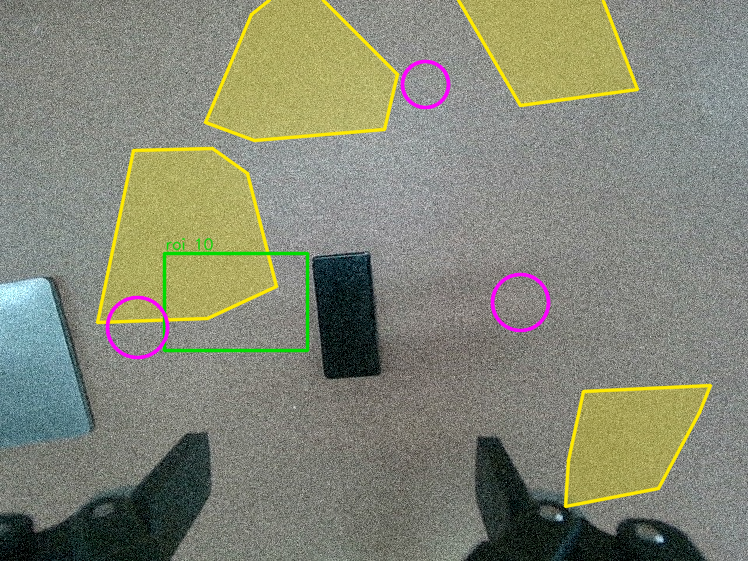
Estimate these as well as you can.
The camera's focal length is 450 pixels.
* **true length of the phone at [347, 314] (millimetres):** 158
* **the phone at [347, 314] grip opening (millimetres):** 70
